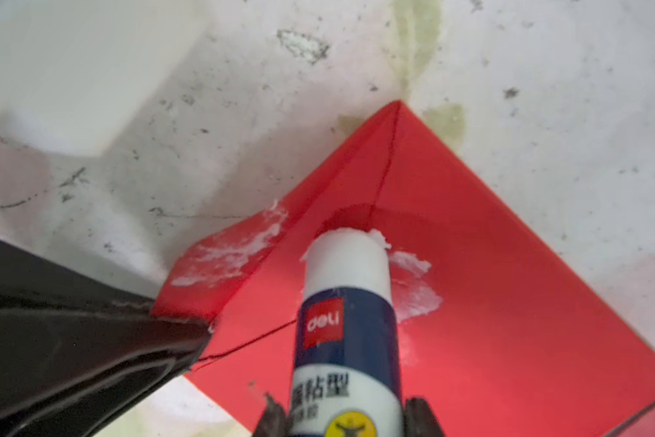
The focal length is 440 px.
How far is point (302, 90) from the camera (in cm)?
12.5
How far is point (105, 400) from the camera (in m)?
0.119
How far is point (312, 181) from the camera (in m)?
0.130
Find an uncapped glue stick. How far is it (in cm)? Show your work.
Location: (346, 337)
Endpoints: (289, 402), (402, 402)
Size in the image = 402 - 289 = 113 px
Physical size ≈ 2.3 cm
Depth = focal length * physical size / size in the image = 440 * 2.3 / 113 = 9.0 cm
